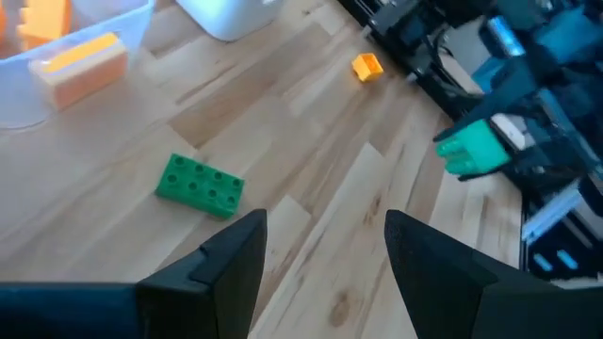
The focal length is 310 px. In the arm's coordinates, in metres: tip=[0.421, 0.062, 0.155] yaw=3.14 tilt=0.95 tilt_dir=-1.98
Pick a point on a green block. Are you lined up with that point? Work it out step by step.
Green block: at (195, 185)
Going straight down, the gripper lands at: (211, 286)
Error right in the image ≈ -0.028 m
Error up in the image ≈ 0.073 m
Image right, in the arm's axes = (cos(yaw), sin(yaw)) = (cos(3.14), sin(3.14)) = (-1.000, 0.002)
Image up, in the arm's axes = (-sin(yaw), cos(yaw)) = (-0.002, -1.000)
Move = error right × image right + error up × image up = -0.028 × (-1.000, 0.002) + 0.073 × (-0.002, -1.000) = (0.028, -0.073) m
Target = tip + move = (0.421, 0.062) + (0.028, -0.073) = (0.449, -0.011) m
Distance to move = √(0.028² + (-0.073)²) = 0.078 m
Lined up (within 0.02 m)? 0.078 ≥ 0.02, so no
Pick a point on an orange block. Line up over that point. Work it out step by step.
Orange block: at (44, 27)
Going straight down, the gripper lands at: (211, 286)
Error right in the image ≈ -0.154 m
Error up in the image ≈ 0.163 m
Image right, in the arm's axes = (cos(yaw), sin(yaw)) = (cos(3.14), sin(3.14)) = (-1.000, 0.002)
Image up, in the arm's axes = (-sin(yaw), cos(yaw)) = (-0.002, -1.000)
Move = error right × image right + error up × image up = -0.154 × (-1.000, 0.002) + 0.163 × (-0.002, -1.000) = (0.154, -0.163) m
Target = tip + move = (0.421, 0.062) + (0.154, -0.163) = (0.575, -0.101) m
Distance to move = √(0.154² + (-0.163)²) = 0.224 m
Lined up before moving (within 0.02 m)? 0.224 ≥ 0.02, so no
